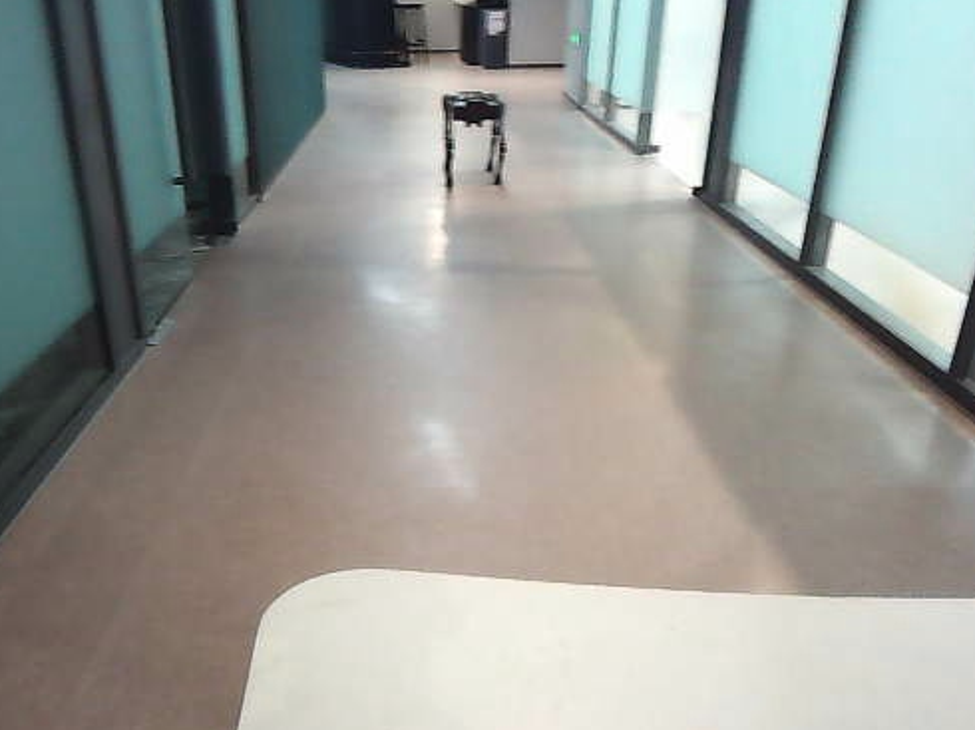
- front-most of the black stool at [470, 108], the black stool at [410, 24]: black stool at [470, 108]
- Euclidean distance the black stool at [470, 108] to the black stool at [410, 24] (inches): 97.0
